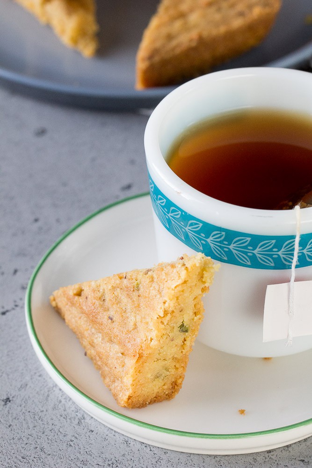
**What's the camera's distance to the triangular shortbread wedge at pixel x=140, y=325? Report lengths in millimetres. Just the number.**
314

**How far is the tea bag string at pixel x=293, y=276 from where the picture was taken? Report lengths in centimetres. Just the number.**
30.4

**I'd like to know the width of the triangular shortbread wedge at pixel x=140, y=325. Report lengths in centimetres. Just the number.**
5.6

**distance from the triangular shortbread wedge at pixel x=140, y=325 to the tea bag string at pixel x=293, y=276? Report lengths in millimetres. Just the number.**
57

